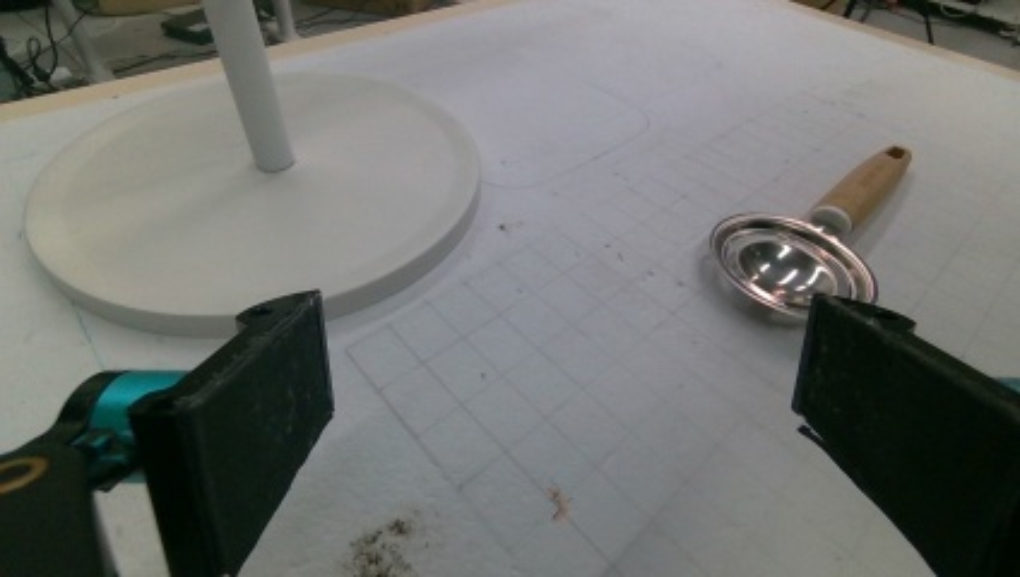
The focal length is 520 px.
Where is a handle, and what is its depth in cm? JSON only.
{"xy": [855, 198], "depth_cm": 26.5}
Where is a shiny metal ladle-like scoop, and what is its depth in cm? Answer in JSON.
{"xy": [785, 258], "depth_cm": 24.3}
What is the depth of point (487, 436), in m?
0.179
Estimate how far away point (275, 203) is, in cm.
24.3
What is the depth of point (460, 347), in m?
0.205
